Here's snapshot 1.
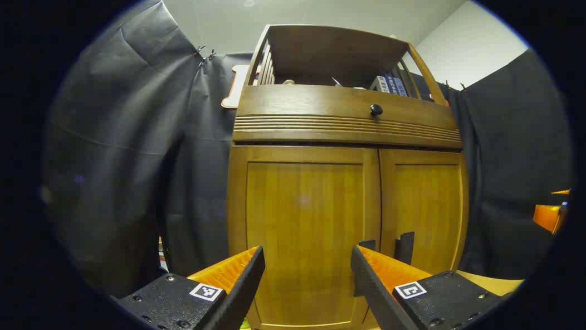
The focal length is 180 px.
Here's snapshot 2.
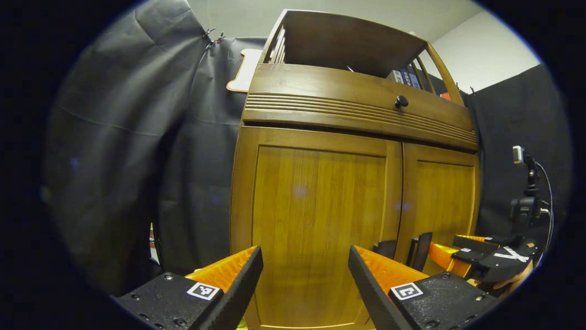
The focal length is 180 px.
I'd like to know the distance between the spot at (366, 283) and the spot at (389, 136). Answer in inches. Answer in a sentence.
The straight-line distance between the spot at (366, 283) and the spot at (389, 136) is 10.3 in.
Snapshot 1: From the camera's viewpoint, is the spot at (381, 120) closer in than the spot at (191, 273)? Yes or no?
yes
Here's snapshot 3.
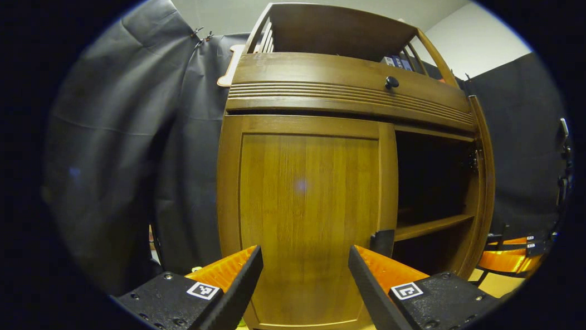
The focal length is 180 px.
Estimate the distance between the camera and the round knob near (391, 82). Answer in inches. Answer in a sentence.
In this image, the depth of the round knob near (391, 82) is roughly 9.4 in.
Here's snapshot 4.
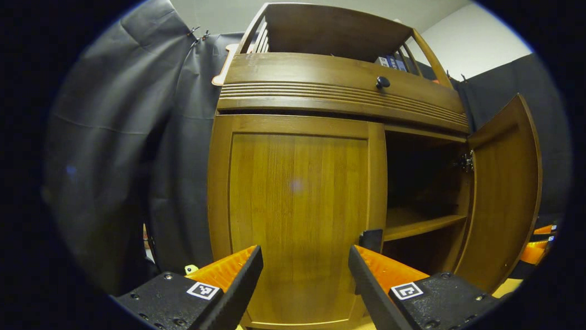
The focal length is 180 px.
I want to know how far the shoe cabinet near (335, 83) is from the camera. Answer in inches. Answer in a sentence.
The shoe cabinet near (335, 83) appears at a camera distance of 10.3 in.
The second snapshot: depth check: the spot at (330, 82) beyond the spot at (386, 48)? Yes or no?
no
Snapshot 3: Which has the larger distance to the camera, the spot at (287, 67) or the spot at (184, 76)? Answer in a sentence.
Between the spot at (287, 67) and the spot at (184, 76), the greater distance from the camera belongs to the spot at (184, 76).
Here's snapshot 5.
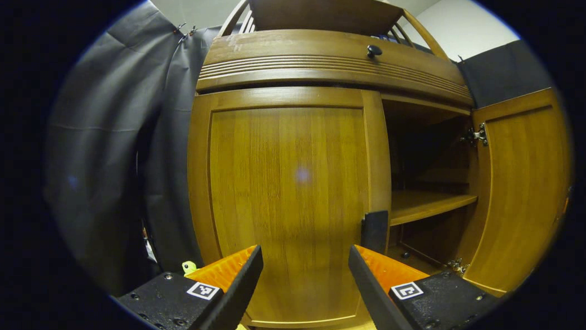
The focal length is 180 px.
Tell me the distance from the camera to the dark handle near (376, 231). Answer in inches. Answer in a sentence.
From the lens, the dark handle near (376, 231) is about 7.6 in away.
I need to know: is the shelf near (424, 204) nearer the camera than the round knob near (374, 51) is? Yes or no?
no
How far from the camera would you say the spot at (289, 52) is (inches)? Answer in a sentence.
The spot at (289, 52) is at a depth of 8.6 in.
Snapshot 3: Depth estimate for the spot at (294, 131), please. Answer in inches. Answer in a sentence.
The camera is separated from the spot at (294, 131) by 9.4 in.
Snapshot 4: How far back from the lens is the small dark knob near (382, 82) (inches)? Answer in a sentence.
From the lens, the small dark knob near (382, 82) is about 9.7 in away.
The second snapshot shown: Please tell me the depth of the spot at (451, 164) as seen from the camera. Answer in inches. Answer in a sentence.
From the lens, the spot at (451, 164) is about 10.0 in away.
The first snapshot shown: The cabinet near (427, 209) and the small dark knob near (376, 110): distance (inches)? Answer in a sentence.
The actual distance between the cabinet near (427, 209) and the small dark knob near (376, 110) is close to 9.8 in.
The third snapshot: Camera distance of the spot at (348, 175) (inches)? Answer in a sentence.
The distance from the camera to the spot at (348, 175) is 9.2 in.
